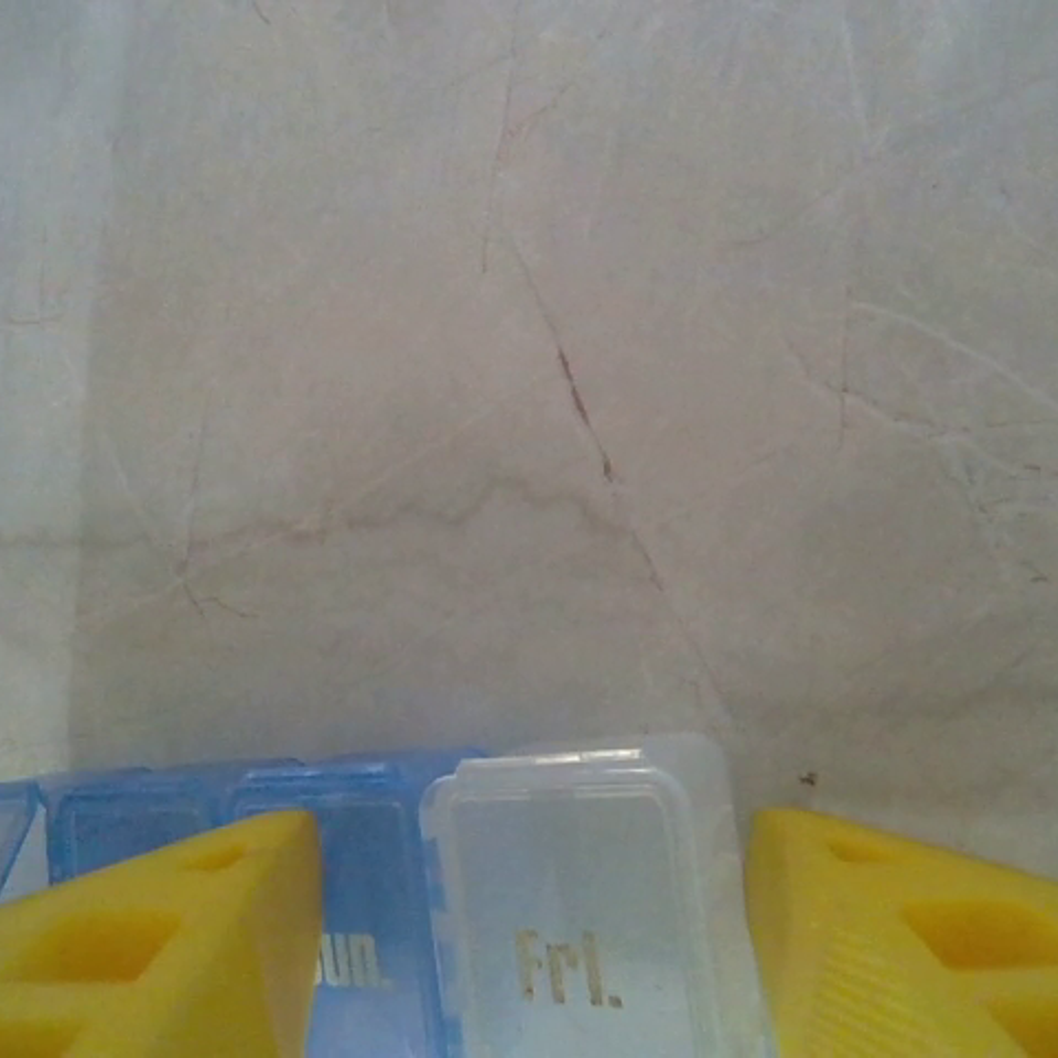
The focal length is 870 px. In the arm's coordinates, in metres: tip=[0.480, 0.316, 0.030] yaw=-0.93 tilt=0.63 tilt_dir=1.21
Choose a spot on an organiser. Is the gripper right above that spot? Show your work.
Organiser: pixel (556, 926)
Where the gripper would land: (537, 858)
Error right in the image: about 0.003 m
Error up in the image: about -0.006 m
Image right, in the arm's axes = (cos(yaw), sin(yaw)) = (cos(-0.93), sin(-0.93)) = (0.598, -0.802)
Image up, in the arm's axes = (-sin(yaw), cos(yaw)) = (0.802, 0.598)
Move = error right * image right + error up * image up = 0.003 * (0.598, -0.802) + (-0.006) * (0.802, 0.598) = (-0.003, -0.006) m
Goal = tip + move = (0.480, 0.316) + (-0.003, -0.006) = (0.477, 0.310) m
Distance to move = sqrt((-0.003)^2 + (-0.006)^2) = 0.007 m
Lined up (within 0.02 m)? 0.007 < 0.02, so yes
